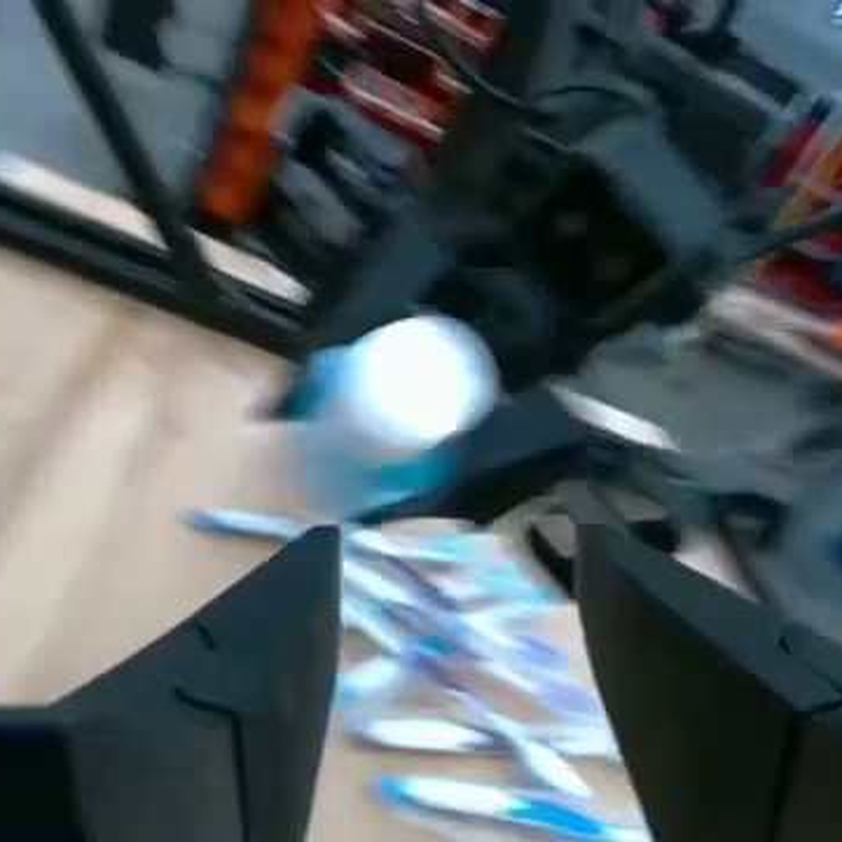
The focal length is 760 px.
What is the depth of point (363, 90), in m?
2.278
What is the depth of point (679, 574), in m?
0.085
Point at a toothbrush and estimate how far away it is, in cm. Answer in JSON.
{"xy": [539, 761], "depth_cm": 37.0}
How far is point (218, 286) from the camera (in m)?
0.603
